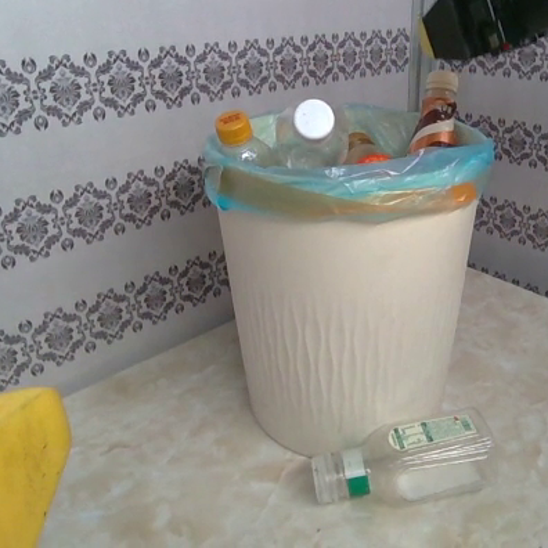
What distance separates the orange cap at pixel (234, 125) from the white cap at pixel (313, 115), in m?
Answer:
0.085 m.
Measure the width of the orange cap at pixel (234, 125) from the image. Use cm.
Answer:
2.9 cm.
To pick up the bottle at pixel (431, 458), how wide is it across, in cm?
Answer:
7.1 cm.
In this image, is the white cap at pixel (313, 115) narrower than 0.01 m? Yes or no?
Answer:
No.
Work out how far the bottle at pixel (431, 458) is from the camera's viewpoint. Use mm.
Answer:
478 mm.
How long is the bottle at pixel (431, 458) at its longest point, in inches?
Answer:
6.3 in.
